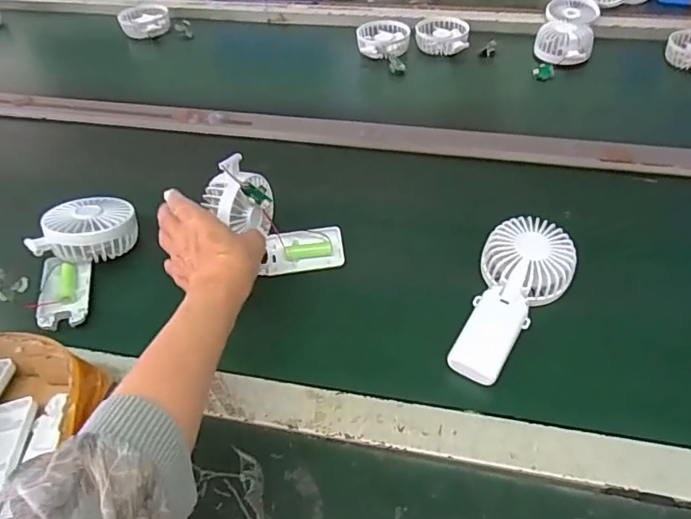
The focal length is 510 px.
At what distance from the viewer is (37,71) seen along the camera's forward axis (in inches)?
43.67

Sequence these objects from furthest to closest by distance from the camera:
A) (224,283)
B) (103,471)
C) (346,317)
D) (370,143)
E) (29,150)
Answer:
(29,150) → (370,143) → (346,317) → (224,283) → (103,471)

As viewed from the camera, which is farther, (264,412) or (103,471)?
(264,412)

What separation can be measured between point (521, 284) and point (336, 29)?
69.5 centimetres

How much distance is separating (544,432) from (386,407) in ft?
0.417

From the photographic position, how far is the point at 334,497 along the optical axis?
38.5 cm

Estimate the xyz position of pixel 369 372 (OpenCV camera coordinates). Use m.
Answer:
(0.025, 0.115, 0.518)

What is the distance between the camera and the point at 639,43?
803 mm

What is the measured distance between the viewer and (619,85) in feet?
2.609

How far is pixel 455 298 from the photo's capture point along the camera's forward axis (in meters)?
0.528

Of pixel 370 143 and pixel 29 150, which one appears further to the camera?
pixel 29 150

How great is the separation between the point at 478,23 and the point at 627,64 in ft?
0.829

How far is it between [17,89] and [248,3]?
1.777 ft

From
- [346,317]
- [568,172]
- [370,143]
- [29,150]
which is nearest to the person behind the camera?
[346,317]

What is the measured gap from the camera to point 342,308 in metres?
0.537

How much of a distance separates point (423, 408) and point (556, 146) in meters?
0.393

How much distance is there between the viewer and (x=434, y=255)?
1.762 ft

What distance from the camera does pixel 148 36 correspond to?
948 millimetres

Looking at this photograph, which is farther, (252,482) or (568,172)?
(568,172)

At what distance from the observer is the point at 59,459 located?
26.0cm

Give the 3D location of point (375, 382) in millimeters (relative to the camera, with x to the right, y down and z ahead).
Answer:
(31, 124, 514)

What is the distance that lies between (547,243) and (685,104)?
489 millimetres

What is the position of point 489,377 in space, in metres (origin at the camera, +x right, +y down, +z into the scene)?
(0.122, 0.100, 0.424)
